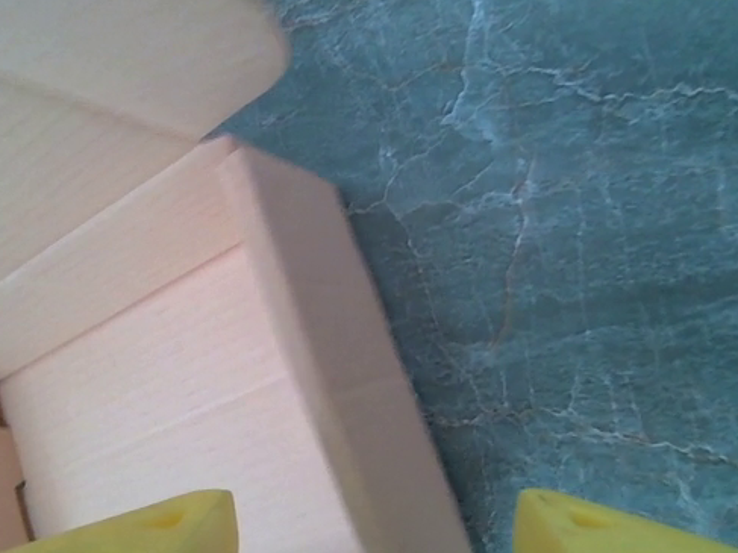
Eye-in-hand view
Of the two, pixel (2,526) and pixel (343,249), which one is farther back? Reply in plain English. Pixel (2,526) is further away.
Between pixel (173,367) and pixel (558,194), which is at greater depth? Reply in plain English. Pixel (173,367) is more distant.
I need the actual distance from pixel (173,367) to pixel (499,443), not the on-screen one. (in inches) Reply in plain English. ~3.7 inches
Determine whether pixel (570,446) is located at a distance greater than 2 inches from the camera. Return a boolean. true
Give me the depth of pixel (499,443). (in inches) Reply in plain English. Roughly 5.2 inches from the viewpoint.
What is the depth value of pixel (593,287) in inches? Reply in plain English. Looks like 4.9 inches.
